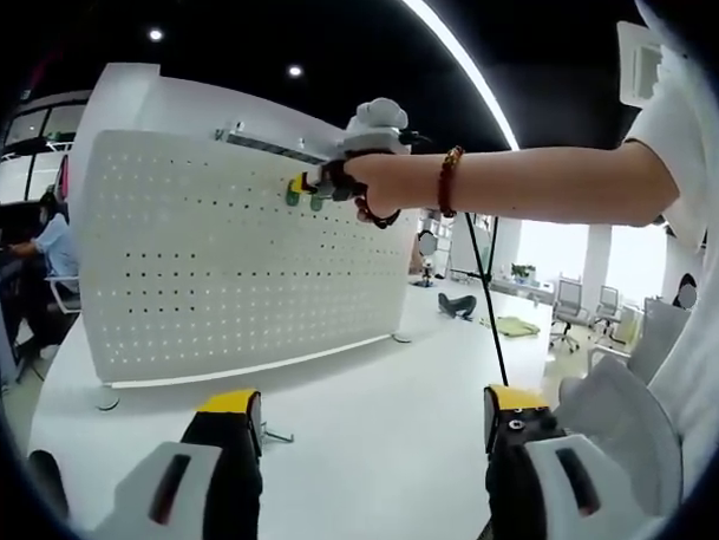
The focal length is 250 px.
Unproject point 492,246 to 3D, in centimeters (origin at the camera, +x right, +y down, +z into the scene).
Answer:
(121.8, -22.2, 204.7)

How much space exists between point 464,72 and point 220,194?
88.04 inches

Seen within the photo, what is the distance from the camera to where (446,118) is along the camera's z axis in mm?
2999

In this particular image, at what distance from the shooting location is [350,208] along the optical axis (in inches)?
19.11

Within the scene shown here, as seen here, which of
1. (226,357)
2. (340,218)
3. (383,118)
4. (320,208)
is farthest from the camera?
(340,218)

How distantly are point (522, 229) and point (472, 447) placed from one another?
571.1 centimetres

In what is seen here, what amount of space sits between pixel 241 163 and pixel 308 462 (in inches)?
16.20

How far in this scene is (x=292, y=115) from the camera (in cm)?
265.7

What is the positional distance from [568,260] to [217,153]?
225.02 inches

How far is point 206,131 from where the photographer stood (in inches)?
78.49

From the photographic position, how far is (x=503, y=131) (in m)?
2.257

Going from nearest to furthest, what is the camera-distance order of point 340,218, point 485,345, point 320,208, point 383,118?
point 383,118 < point 320,208 < point 340,218 < point 485,345

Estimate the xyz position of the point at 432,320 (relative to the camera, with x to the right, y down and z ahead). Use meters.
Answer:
(0.266, 0.185, 0.869)

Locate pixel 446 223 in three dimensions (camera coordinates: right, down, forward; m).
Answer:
(1.758, -0.937, 4.767)

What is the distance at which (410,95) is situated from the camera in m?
2.601

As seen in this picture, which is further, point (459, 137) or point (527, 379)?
point (459, 137)

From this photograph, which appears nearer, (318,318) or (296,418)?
(296,418)

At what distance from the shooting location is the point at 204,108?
1.889 meters

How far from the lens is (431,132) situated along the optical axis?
3.498 meters

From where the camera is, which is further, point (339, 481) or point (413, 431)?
point (413, 431)

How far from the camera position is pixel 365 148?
0.264m

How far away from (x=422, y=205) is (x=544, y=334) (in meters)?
0.958

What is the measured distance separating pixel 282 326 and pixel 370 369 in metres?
0.196
